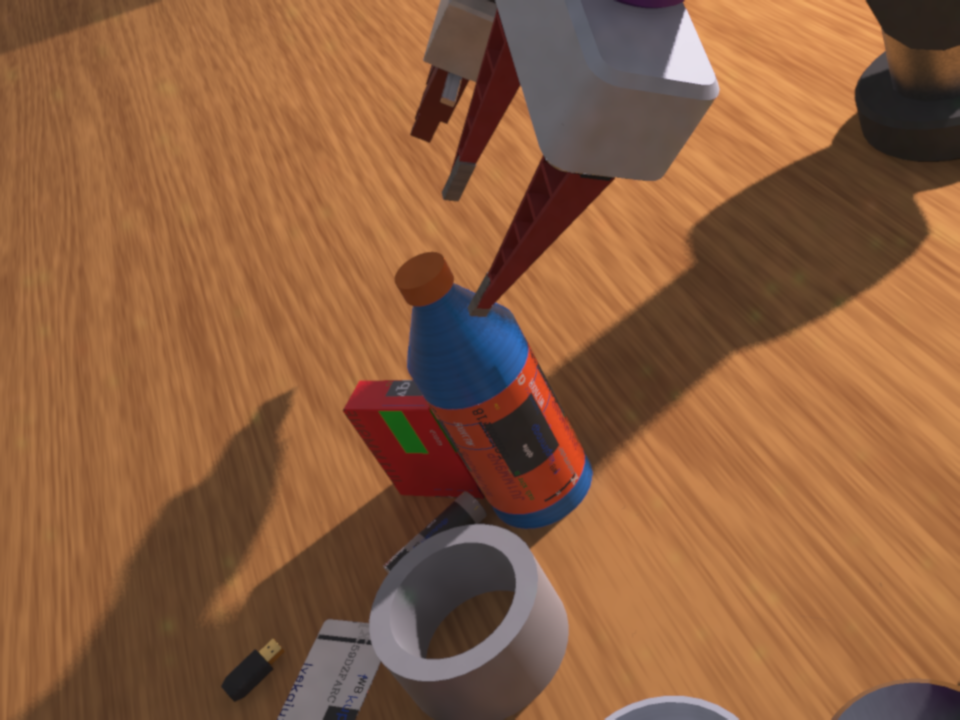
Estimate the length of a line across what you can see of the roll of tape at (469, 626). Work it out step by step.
True span ≈ 11.1 cm
Opposite edges: (416, 546), (523, 707)
Apparent span = √((523 − 416)² + (707 − 546)²) = 193 px
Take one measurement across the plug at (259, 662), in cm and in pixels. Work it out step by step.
True span ≈ 4.2 cm
Opposite edges: (227, 694), (278, 645)
Apparent span = √((278 − 227)² + (694 − 645)²) = 71 px
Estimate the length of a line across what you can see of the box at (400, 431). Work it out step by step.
True span ≈ 9.3 cm
Opposite edges: (368, 380), (441, 496)
Apparent span = √((441 − 368)² + (496 − 380)²) = 137 px
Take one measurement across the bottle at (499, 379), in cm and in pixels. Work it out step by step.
True span ≈ 6.6 cm
Opposite edges: (437, 418), (535, 358)
Apparent span = √((535 − 437)² + (418 − 358)²) = 115 px
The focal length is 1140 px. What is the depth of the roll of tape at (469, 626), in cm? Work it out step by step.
Distance from the camera = focal length × true span ÷ apparent span = 1140 × 11.1 ÷ 193 = 65.6 cm
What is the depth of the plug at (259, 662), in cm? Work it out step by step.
Distance from the camera = focal length × true span ÷ apparent span = 1140 × 4.2 ÷ 71 = 67.4 cm
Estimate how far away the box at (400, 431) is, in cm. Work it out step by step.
Distance from the camera = focal length × true span ÷ apparent span = 1140 × 9.3 ÷ 137 = 77.4 cm
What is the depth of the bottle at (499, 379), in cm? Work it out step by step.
Distance from the camera = focal length × true span ÷ apparent span = 1140 × 6.6 ÷ 115 = 65.4 cm
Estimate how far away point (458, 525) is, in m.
0.71
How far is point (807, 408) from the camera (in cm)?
68.5
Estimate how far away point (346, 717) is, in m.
0.66
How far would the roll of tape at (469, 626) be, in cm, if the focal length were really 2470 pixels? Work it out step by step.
Distance from the camera = focal length × true span ÷ apparent span = 2470 × 11.1 ÷ 193 = 142.1 cm
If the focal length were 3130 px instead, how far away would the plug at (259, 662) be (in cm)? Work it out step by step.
Distance from the camera = focal length × true span ÷ apparent span = 3130 × 4.2 ÷ 71 = 185.2 cm
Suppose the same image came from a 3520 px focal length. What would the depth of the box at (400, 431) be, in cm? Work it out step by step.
Distance from the camera = focal length × true span ÷ apparent span = 3520 × 9.3 ÷ 137 = 238.9 cm
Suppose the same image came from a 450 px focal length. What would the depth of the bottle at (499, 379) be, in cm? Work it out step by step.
Distance from the camera = focal length × true span ÷ apparent span = 450 × 6.6 ÷ 115 = 25.8 cm
